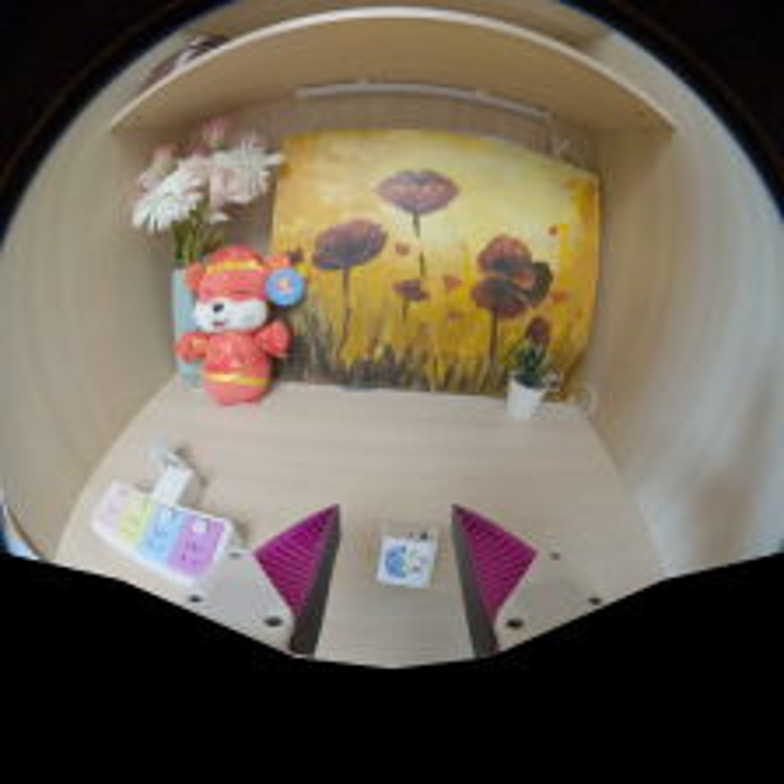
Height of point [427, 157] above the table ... 35.0cm
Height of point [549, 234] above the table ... 26.4cm
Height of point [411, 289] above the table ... 15.4cm
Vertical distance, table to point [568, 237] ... 26.7cm
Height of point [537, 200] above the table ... 31.2cm
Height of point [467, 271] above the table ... 18.7cm
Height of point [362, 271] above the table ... 17.6cm
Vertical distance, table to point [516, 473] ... 0.0cm
